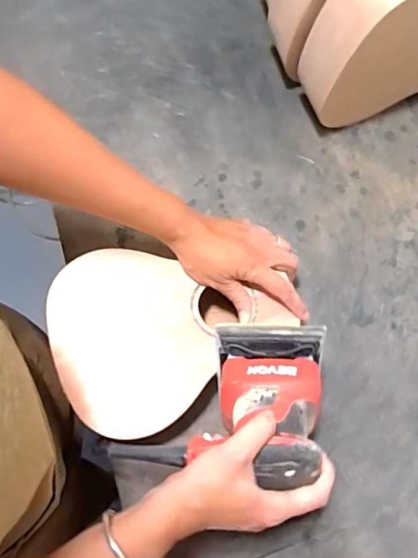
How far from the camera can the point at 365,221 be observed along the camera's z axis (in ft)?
1.985

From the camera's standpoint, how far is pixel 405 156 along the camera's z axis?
0.633m

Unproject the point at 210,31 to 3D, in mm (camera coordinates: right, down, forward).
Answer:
(4, -355, 688)

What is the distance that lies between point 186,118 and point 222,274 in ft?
0.905

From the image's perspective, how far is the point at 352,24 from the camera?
0.493m

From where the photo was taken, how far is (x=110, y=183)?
435 millimetres

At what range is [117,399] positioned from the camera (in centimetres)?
47.2

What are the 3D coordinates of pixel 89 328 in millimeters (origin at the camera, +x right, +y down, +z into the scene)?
(-128, 55, 494)

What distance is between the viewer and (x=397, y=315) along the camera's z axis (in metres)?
0.569

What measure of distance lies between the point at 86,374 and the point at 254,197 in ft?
1.039

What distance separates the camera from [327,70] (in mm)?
541

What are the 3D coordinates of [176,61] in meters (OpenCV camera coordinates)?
(-0.045, -0.306, 0.674)

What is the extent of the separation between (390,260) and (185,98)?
35.9 centimetres

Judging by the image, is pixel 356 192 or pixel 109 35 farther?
pixel 109 35

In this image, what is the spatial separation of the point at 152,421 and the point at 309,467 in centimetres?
16.9

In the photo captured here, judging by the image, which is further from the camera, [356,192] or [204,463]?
[356,192]

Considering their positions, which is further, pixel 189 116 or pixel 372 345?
pixel 189 116

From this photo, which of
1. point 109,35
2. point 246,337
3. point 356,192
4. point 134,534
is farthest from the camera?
point 109,35

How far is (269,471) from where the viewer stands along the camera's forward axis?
14.57 inches

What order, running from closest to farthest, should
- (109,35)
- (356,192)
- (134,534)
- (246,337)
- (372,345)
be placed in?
(134,534), (246,337), (372,345), (356,192), (109,35)

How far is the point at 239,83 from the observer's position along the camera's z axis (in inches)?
26.21

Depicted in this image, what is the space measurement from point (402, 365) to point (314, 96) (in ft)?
1.159

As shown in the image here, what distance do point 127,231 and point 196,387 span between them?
0.235 meters
